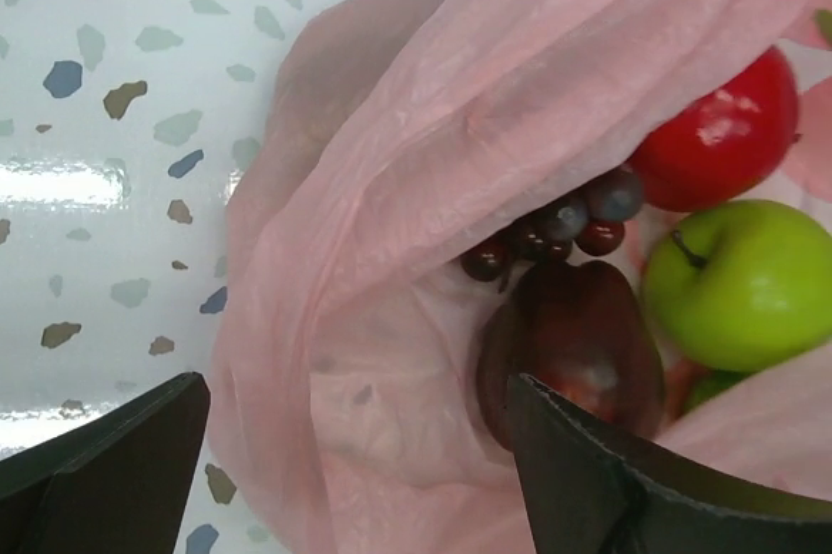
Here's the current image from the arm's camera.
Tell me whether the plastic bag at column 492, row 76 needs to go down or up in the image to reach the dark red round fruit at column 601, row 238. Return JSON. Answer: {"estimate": "down"}
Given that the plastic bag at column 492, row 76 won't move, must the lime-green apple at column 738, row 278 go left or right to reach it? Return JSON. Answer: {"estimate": "left"}
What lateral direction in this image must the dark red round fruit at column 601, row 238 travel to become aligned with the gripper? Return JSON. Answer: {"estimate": "left"}
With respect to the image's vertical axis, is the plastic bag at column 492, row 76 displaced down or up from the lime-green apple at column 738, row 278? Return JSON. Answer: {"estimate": "up"}
